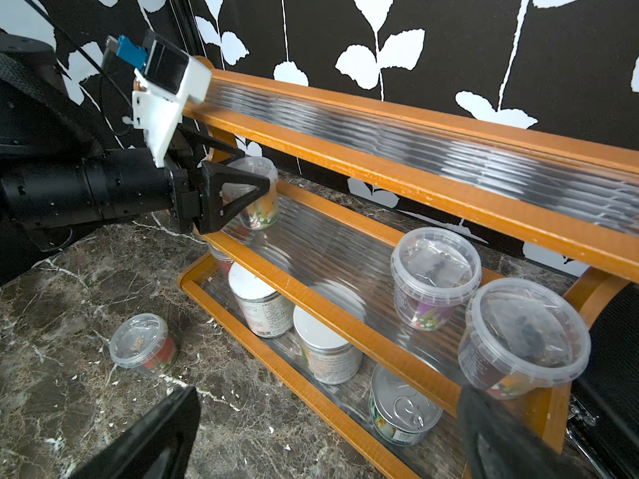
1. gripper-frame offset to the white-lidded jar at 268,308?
Left by 7.6cm, then down by 13.8cm, then forward by 21.8cm
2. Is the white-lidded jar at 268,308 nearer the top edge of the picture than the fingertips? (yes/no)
Yes
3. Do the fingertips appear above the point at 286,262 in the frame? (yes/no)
No
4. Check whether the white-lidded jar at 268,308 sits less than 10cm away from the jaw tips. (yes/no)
No
